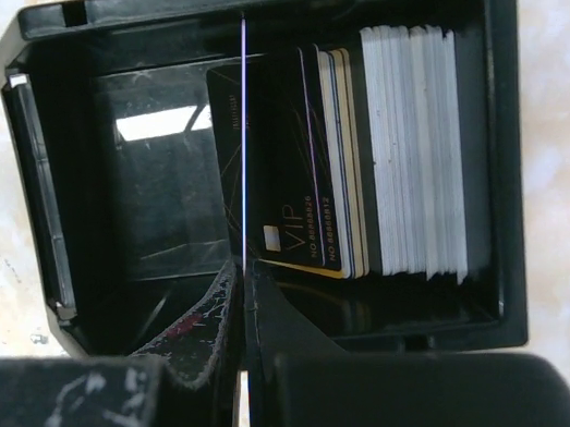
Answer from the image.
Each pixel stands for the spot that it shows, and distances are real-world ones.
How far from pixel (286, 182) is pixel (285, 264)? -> 3.7 centimeters.
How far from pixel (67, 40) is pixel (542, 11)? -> 19.1 centimeters.
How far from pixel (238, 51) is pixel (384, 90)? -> 6.6 centimeters.
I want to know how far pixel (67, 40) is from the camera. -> 14.0 centimeters.
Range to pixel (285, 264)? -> 20.3 centimeters.
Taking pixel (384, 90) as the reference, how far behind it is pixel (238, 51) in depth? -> 3.2 centimeters.
